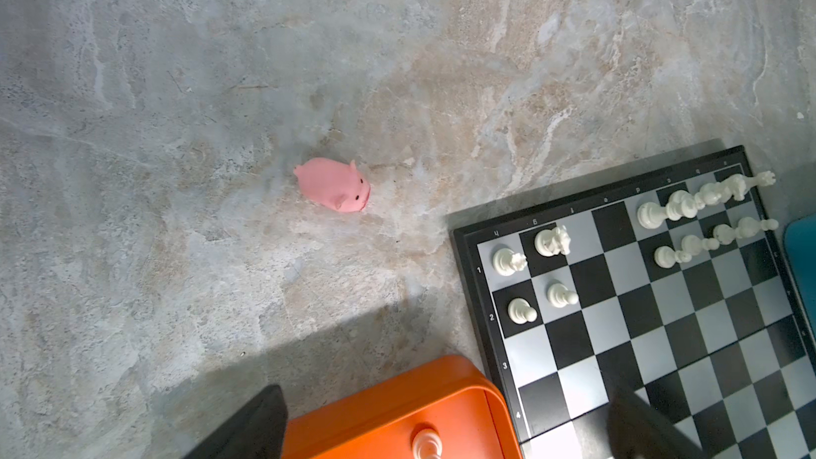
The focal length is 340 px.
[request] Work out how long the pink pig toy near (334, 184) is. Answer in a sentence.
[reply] Measured end to end, the pink pig toy near (334, 184) is approximately 4.6 centimeters.
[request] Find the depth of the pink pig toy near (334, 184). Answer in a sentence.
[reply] The z-distance from the camera to the pink pig toy near (334, 184) is 21.9 centimeters.
